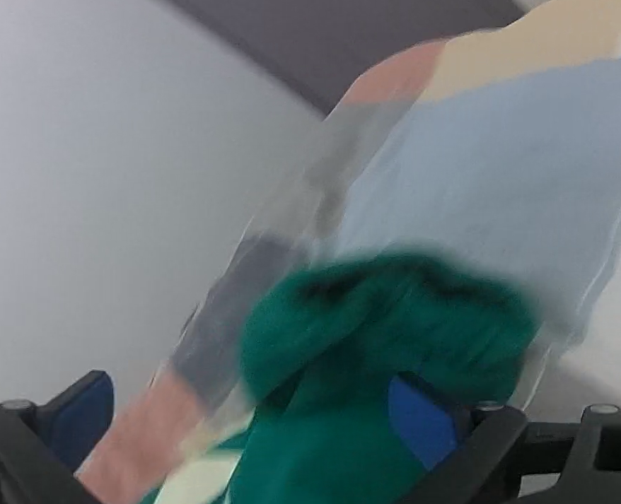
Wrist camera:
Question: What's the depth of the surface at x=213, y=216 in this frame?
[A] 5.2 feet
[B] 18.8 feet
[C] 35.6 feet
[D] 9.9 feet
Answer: [A] 5.2 feet

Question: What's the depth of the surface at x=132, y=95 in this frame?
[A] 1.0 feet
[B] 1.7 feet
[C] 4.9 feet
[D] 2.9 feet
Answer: [C] 4.9 feet

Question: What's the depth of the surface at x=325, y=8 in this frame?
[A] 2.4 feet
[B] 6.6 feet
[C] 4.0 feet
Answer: [C] 4.0 feet

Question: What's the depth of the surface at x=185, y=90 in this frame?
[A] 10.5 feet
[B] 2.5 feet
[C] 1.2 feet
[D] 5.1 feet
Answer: [D] 5.1 feet

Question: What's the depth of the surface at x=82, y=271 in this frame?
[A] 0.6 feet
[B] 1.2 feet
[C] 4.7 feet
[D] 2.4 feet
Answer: [C] 4.7 feet

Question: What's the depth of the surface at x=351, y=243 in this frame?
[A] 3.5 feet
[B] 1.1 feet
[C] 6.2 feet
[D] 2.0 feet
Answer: [B] 1.1 feet

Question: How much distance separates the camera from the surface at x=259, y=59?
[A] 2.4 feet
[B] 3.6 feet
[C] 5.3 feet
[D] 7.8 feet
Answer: [C] 5.3 feet

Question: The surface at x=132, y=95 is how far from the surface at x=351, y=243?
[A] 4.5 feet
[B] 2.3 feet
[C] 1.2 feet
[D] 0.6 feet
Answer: [A] 4.5 feet

